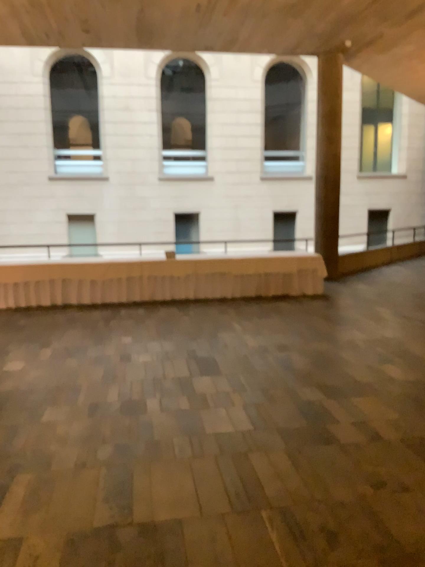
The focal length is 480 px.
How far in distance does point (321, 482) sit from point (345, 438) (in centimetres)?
57

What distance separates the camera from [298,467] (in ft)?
9.41

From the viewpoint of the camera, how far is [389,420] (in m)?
3.44

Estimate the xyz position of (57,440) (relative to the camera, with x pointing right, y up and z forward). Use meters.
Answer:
(-1.06, -1.12, 3.27)

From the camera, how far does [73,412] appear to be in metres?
3.74

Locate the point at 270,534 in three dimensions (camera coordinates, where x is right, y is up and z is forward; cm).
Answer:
(28, -125, 232)

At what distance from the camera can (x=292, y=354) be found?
4.99 metres

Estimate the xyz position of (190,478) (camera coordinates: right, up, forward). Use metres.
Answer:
(-0.12, -1.17, 2.78)

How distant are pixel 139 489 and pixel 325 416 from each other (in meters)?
1.53

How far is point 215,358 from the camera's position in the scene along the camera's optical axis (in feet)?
16.3

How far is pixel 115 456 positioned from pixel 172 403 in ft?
2.94

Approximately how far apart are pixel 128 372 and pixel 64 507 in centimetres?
211

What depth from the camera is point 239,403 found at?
384 centimetres

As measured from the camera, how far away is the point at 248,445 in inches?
124

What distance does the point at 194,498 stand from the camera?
259cm

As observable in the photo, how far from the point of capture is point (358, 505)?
2.51 metres
